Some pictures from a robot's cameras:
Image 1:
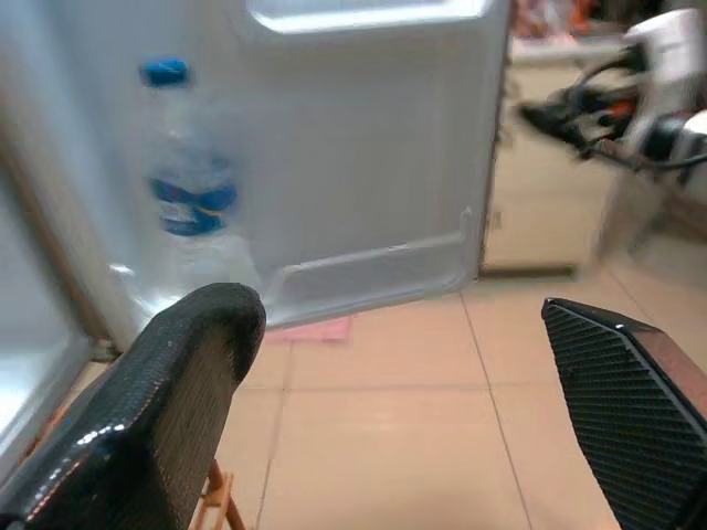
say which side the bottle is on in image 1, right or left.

Left.

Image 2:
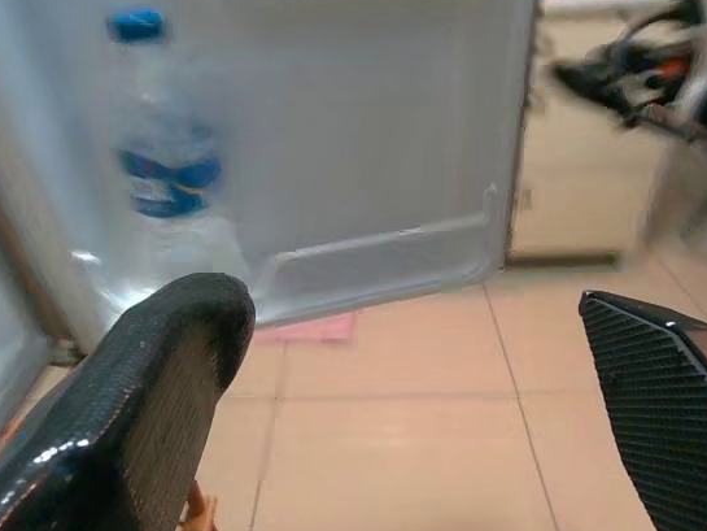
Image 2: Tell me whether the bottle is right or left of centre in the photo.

Left.

